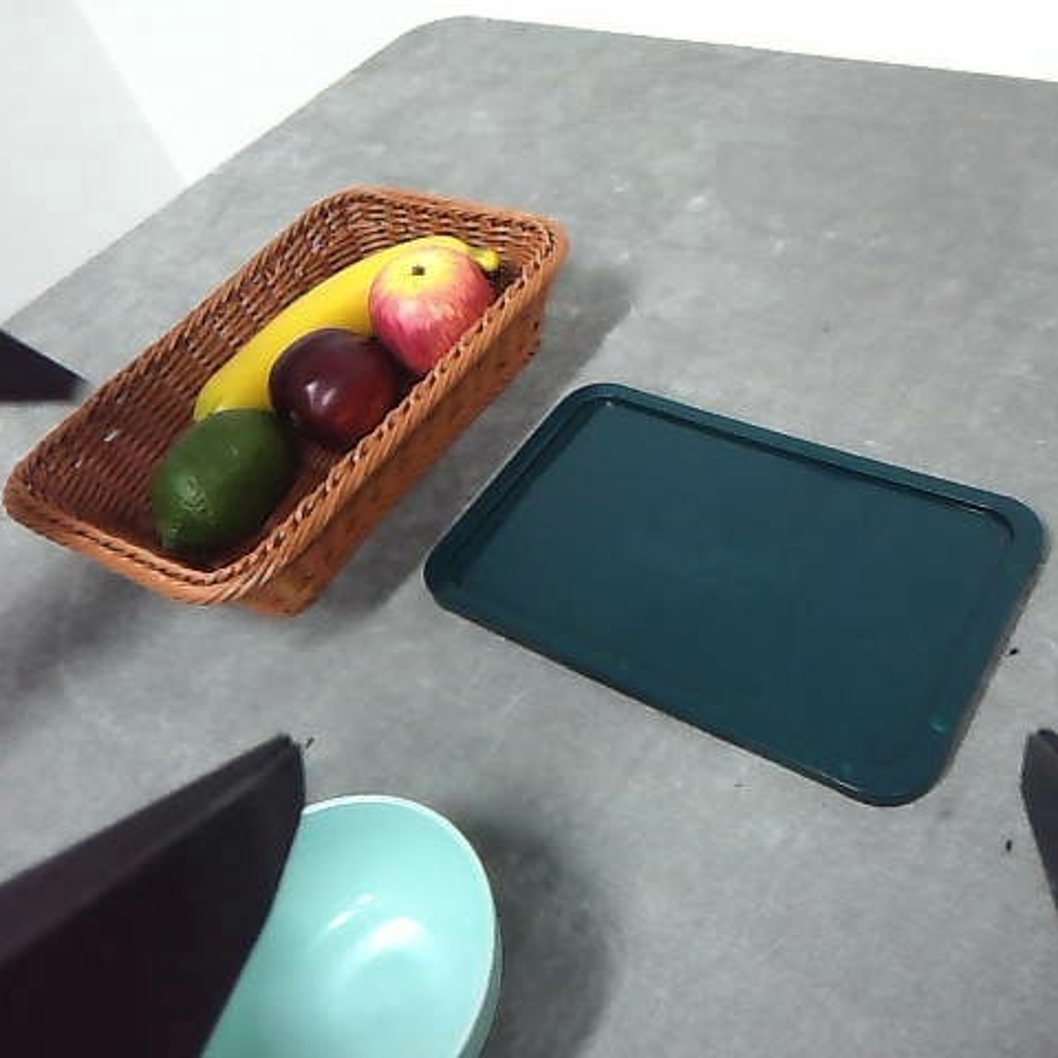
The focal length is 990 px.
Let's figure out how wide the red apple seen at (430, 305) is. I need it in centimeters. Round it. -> 7 centimeters.
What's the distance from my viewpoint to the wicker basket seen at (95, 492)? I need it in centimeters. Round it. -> 55 centimeters.
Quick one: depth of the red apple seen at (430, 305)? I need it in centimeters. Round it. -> 54 centimeters.
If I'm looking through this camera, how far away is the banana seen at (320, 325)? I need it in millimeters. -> 578 millimeters.
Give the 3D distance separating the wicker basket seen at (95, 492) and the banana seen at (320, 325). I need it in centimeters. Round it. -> 15 centimeters.
